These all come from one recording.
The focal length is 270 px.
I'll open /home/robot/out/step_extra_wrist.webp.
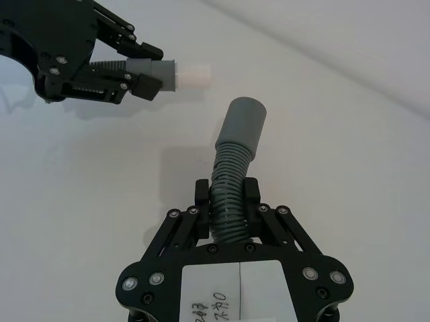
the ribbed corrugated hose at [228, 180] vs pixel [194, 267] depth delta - 5.9 centimetres
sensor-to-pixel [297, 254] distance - 11.1 centimetres
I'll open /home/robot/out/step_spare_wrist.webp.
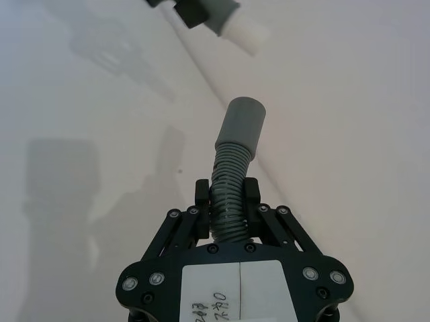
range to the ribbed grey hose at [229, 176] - 16.4 centimetres
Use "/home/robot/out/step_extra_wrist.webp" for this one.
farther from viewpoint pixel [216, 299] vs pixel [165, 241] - pixel [165, 241]
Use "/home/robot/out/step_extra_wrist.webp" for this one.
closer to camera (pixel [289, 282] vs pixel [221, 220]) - pixel [289, 282]
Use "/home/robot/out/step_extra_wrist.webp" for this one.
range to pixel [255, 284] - 9.7 centimetres
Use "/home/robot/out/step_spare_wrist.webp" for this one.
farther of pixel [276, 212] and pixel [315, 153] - pixel [315, 153]
